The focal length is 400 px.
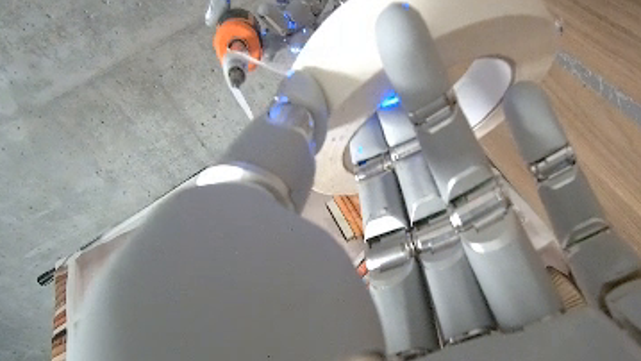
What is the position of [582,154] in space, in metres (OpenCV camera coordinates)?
(0.301, -0.028, 0.419)

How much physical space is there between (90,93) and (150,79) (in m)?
0.119

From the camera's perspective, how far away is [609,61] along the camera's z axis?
0.337 m

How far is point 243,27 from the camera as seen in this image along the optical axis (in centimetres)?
34.1

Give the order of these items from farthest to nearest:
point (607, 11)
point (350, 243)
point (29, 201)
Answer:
point (29, 201) → point (350, 243) → point (607, 11)

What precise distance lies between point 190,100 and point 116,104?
0.146 m

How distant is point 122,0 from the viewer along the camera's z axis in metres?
0.870

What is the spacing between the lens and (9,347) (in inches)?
51.09

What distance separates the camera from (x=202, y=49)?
964 mm

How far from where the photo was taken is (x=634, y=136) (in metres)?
0.338

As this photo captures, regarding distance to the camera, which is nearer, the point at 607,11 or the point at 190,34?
the point at 607,11

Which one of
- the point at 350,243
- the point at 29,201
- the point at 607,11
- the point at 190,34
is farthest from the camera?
the point at 29,201

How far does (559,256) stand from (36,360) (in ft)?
5.107

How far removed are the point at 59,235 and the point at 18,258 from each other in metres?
0.113

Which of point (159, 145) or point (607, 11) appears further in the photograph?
point (159, 145)

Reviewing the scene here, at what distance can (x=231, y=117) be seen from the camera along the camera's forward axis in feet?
3.549

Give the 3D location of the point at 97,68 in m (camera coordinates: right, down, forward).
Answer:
(-0.438, -0.198, 0.928)

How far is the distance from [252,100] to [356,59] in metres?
0.973

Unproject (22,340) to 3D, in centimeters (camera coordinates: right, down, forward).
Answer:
(-87.0, 44.9, 130.1)

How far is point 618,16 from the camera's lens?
0.313 meters

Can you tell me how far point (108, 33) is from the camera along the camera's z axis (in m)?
0.896

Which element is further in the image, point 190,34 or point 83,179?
point 83,179

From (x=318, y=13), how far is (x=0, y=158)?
908mm
